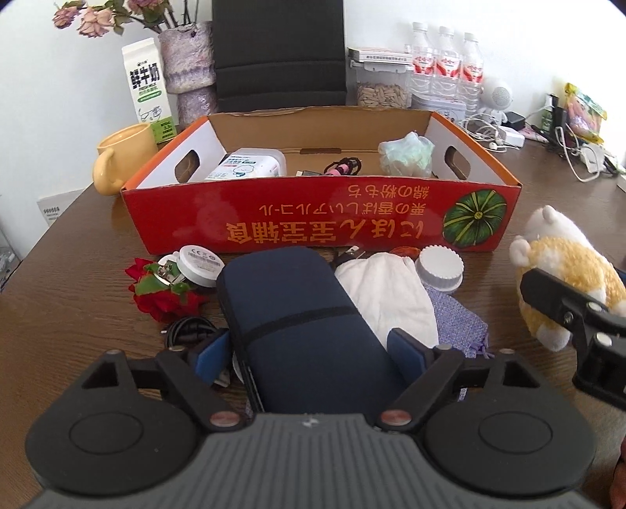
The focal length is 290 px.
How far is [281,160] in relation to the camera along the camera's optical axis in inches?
11.60

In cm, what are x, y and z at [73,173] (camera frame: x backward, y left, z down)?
(-72.8, 82.8, -30.6)

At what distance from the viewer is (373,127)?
0.373 meters

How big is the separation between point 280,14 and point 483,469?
0.610 m

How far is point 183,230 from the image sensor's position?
0.730ft

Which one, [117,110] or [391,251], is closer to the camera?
[391,251]

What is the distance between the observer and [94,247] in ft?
0.885

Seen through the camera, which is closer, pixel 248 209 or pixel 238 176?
pixel 248 209

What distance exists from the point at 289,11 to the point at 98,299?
53.9cm

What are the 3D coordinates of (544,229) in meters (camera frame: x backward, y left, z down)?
(-0.164, -0.171, -0.024)

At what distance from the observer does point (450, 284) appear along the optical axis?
19.9 centimetres

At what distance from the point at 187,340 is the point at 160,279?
0.045 metres

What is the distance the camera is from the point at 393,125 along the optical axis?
36.9cm

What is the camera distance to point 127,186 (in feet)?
0.659

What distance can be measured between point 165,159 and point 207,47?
37.4cm

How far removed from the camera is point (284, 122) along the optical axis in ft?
1.221

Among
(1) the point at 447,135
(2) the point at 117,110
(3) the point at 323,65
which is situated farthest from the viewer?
(2) the point at 117,110

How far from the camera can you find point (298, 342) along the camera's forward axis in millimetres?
124

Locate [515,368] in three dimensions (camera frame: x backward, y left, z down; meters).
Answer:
(-0.074, -0.067, 0.035)

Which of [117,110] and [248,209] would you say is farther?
[117,110]

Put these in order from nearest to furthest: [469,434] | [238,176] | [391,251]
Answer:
[469,434] → [391,251] → [238,176]

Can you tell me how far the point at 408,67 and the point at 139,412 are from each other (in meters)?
0.592

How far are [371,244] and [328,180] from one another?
6.7cm
